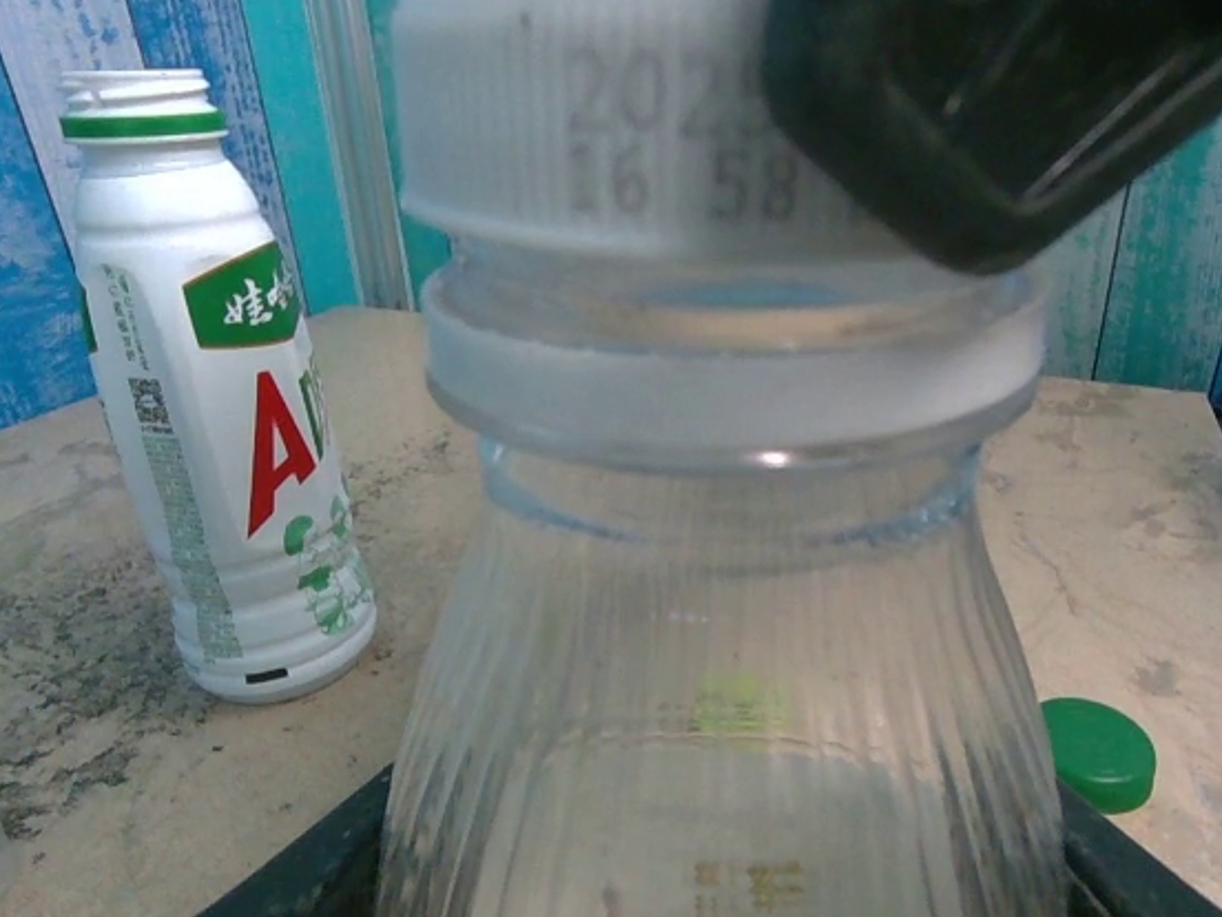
what is distance of the dark green cap at (1103, 751) to the camera
(in metres) Number only.
=> 0.261
What would a ruler say the white bottle at (193, 313) is, lengthwise? (in metres) Number only.
=> 0.195
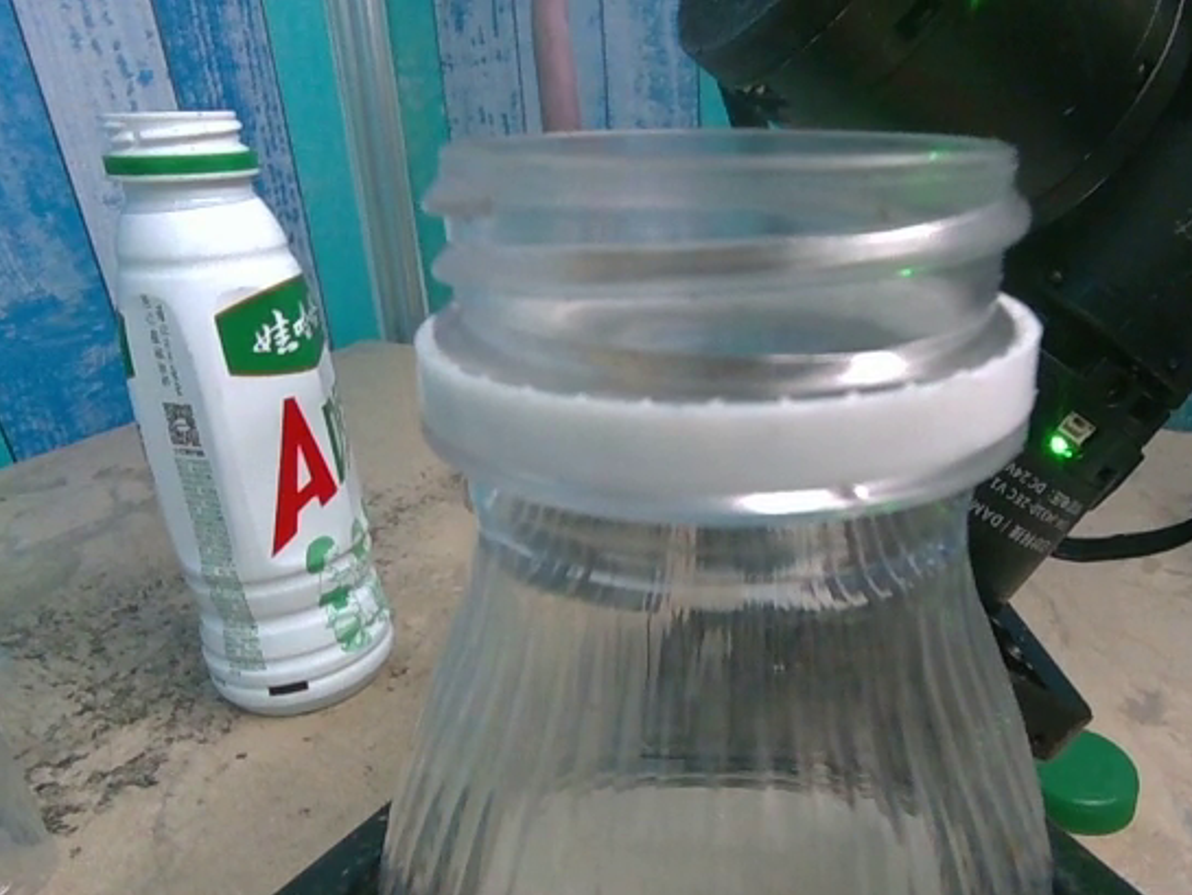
what is distance of the white bottle to the camera
(in metres) Number only.
=> 0.257
